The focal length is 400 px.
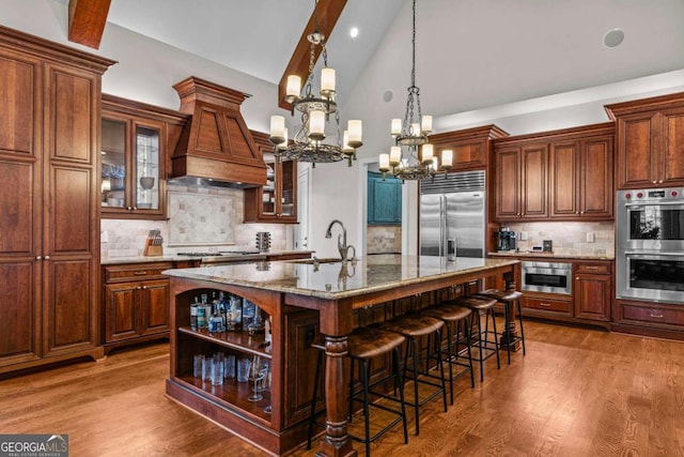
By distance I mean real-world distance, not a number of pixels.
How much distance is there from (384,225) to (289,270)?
6287mm

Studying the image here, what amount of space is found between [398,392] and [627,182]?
152 inches

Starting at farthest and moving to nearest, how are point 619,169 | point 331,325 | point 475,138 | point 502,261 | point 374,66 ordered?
point 374,66 → point 475,138 → point 619,169 → point 502,261 → point 331,325

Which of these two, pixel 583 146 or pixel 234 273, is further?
pixel 583 146

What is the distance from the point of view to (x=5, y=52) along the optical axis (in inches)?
127

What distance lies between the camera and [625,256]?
4.71 meters

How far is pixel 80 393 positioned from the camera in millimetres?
2969

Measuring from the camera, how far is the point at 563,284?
17.0 feet

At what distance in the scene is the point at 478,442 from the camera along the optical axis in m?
2.29

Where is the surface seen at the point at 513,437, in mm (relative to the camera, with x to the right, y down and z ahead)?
(1014, 1231, 2354)

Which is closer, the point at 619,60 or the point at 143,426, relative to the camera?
the point at 143,426

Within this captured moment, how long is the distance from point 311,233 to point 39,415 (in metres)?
5.80

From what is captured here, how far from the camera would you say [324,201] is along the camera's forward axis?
7.93m

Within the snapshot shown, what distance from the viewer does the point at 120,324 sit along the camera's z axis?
3.94m

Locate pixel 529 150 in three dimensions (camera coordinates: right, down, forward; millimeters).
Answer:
(2708, -1126, 5750)

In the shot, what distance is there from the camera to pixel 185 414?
261 centimetres

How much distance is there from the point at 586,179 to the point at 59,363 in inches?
249

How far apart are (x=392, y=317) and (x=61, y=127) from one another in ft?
10.9

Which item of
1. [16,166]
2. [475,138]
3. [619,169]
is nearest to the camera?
[16,166]

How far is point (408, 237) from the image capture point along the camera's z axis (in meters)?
6.95

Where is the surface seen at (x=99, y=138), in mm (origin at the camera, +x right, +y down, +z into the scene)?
(-2309, -856, 3799)

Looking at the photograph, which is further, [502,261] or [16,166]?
[502,261]

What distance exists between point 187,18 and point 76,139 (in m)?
2.47
